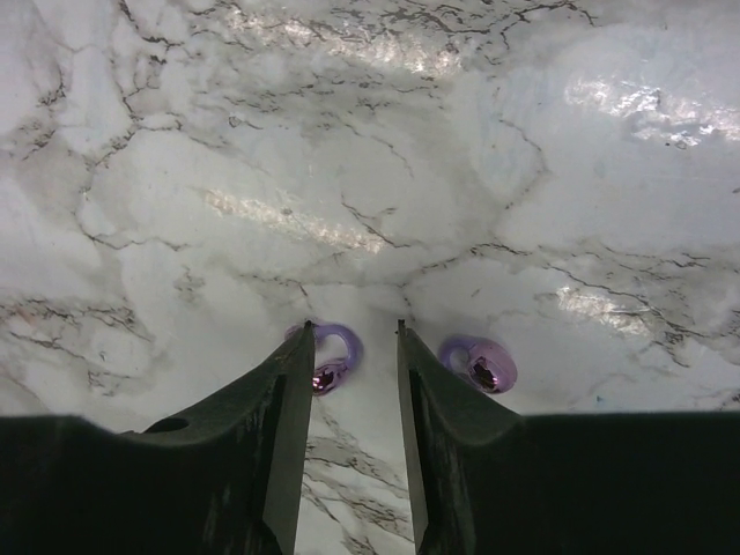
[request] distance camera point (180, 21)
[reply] 0.16 metres
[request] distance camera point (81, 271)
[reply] 0.21 metres
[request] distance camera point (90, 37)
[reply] 0.17 metres
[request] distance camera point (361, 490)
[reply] 0.21 metres
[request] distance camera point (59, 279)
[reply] 0.22 metres
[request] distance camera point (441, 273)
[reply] 0.16 metres
